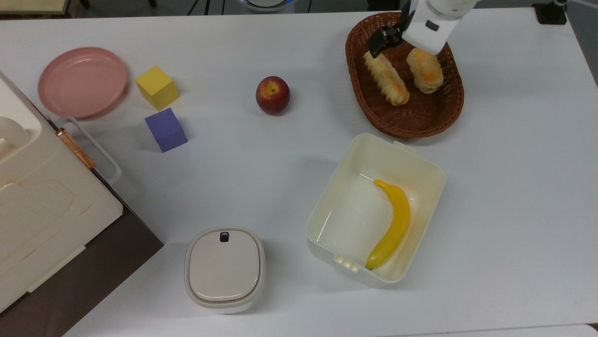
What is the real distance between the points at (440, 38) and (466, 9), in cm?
5.2
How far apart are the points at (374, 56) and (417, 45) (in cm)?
18.4
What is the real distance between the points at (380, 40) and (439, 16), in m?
0.128
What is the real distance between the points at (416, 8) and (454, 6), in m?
0.056
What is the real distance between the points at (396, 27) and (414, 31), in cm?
11.2
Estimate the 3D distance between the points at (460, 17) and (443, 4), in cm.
4.6
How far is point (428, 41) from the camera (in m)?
0.638
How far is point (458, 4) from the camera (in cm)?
59.9
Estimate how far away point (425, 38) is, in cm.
63.6
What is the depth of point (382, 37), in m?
0.735
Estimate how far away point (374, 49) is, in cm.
76.8
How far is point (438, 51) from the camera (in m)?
0.644
